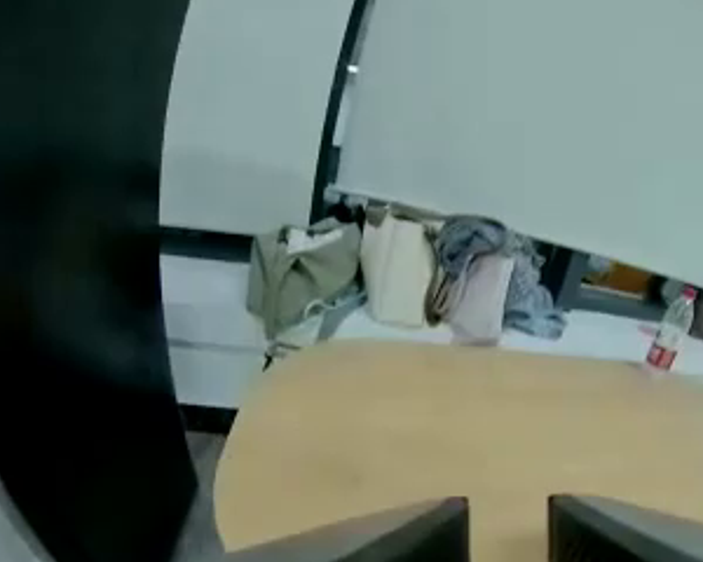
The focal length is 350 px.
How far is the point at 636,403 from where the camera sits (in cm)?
49.3

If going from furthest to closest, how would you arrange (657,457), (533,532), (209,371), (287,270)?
(209,371) → (287,270) → (657,457) → (533,532)

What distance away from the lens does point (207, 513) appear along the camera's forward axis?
2.496ft

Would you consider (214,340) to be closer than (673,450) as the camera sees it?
No

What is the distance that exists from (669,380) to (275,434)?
83.4cm

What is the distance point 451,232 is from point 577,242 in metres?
0.51

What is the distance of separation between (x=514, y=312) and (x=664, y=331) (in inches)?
14.66

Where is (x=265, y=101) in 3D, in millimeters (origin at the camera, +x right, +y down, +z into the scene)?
(-235, -445, 903)

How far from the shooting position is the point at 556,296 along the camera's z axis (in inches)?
41.94

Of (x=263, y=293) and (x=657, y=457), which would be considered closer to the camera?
(x=657, y=457)

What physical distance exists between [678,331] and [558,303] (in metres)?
0.54

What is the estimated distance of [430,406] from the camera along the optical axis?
490mm

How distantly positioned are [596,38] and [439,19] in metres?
0.46

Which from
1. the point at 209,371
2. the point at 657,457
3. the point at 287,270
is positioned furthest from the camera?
the point at 209,371

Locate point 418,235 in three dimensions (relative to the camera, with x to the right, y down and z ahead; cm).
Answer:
(14.7, -10.6, 80.4)

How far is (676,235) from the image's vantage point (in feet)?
2.97

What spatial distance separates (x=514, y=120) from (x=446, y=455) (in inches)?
36.02

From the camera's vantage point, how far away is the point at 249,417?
0.45 m

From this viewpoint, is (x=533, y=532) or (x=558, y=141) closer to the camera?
(x=533, y=532)

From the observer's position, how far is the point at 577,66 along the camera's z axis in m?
0.80

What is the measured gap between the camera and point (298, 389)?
512 millimetres

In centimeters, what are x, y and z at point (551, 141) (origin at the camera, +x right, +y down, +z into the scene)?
(55.8, -43.5, 89.8)

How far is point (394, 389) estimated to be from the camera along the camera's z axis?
0.53m
